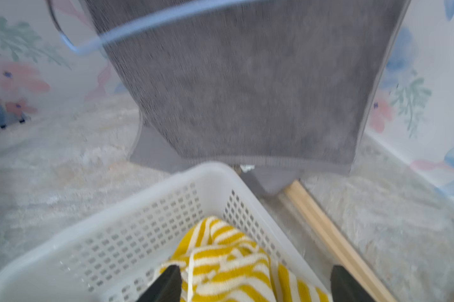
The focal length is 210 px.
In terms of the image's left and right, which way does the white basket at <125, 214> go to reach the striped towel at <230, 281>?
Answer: right
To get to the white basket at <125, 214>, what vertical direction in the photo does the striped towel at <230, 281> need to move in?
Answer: up
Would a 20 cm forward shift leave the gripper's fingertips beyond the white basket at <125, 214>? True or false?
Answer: True.
